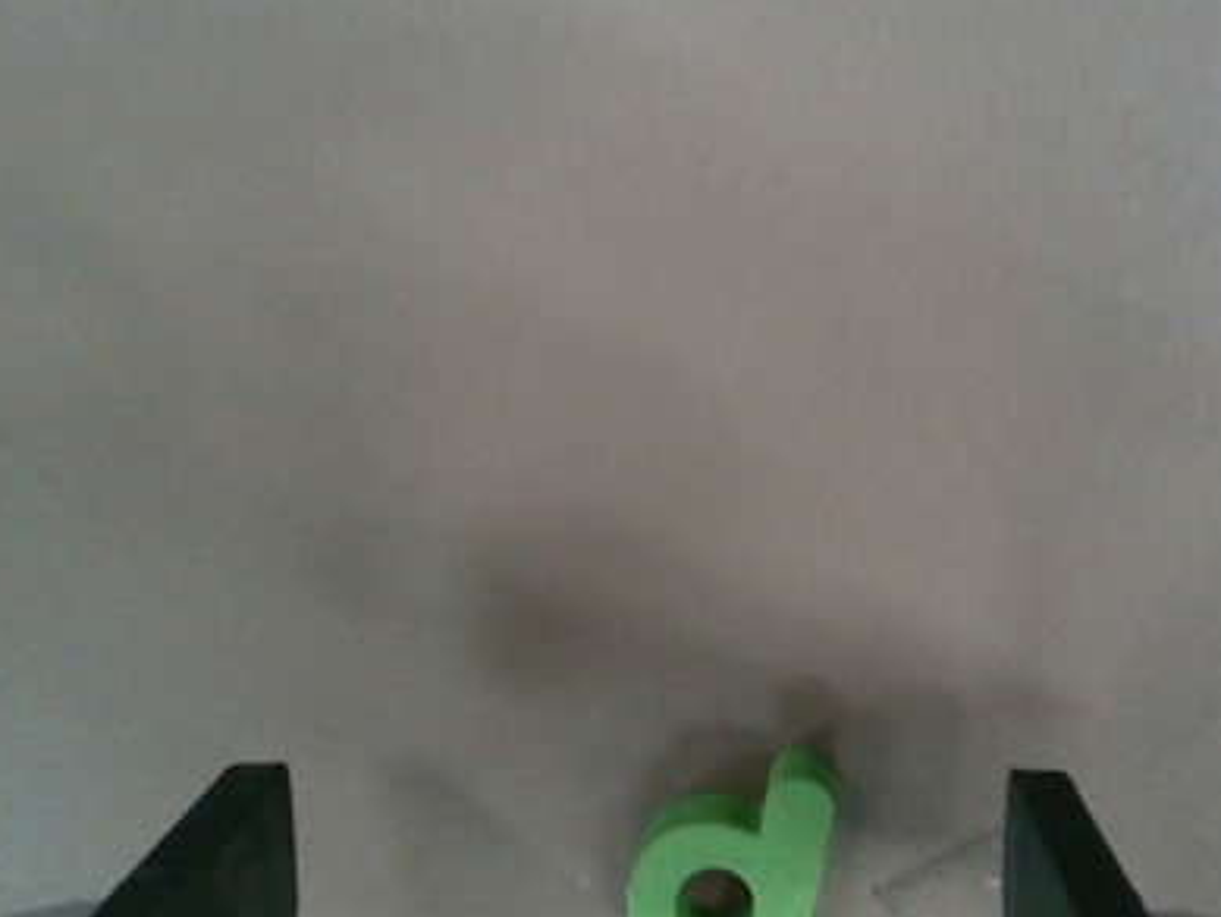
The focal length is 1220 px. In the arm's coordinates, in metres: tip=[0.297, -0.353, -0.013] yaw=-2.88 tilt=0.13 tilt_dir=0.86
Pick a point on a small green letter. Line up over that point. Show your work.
Small green letter: at (745, 880)
Going straight down, the gripper lands at: (649, 840)
Gap right in the picture ≈ 0.014 m
Gap up in the picture ≈ -0.001 m
Picture right, in the arm's axes = (cos(yaw), sin(yaw)) = (cos(-2.88), sin(-2.88)) = (-0.966, -0.259)
Picture up, in the arm's axes = (-sin(yaw), cos(yaw)) = (0.259, -0.966)
Move = gap right × picture right + gap up × picture up = 0.014 × (-0.966, -0.259) + (-0.001) × (0.259, -0.966) = (-0.014, -0.003) m
New position = tip + move = (0.297, -0.353) + (-0.014, -0.003) = (0.283, -0.356) m
Distance to move = √((-0.014)² + (-0.003)²) = 0.014 m
Lined up to begin with (within 0.02 m)? 0.014 < 0.02, so yes
